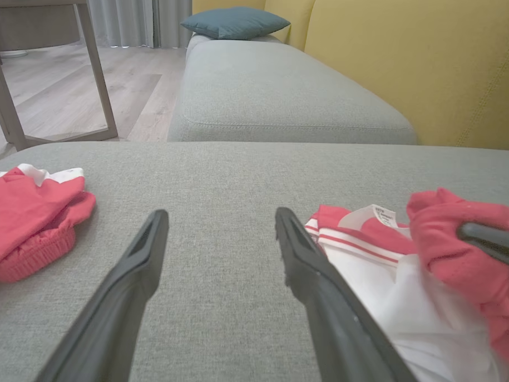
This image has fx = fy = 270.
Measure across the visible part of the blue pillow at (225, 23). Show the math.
Physical size ≈ 65.6 cm
Edges: (181, 23), (290, 23)
Apparent size = 290 - 181 = 109 px
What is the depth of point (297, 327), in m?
0.173
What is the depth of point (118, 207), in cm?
26.4
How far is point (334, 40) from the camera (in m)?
1.107
